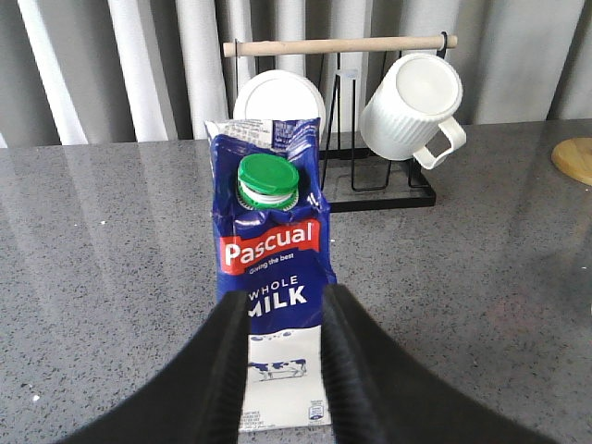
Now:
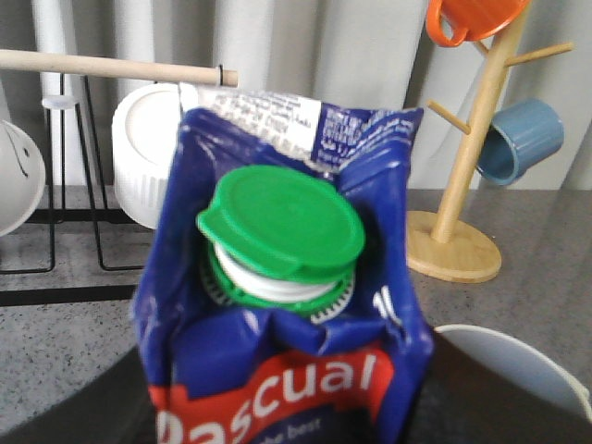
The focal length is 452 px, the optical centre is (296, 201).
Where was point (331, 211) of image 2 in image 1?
moved
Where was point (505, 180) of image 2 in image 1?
out of view
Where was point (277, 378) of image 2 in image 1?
moved
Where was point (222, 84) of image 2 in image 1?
[445, 47]
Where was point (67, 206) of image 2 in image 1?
hidden
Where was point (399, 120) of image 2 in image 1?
moved
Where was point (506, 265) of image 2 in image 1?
out of view
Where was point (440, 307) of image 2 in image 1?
out of view
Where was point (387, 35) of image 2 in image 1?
out of view
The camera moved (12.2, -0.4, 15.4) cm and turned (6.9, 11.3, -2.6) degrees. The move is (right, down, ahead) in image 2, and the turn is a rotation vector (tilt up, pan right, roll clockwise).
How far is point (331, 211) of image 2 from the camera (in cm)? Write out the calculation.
In image 1: it moved, so can't triangulate
Depth by eye ≈ 8.4 cm
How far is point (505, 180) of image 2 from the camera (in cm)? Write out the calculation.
In image 1: out of view, so can't triangulate
Depth by eye ≈ 47.3 cm
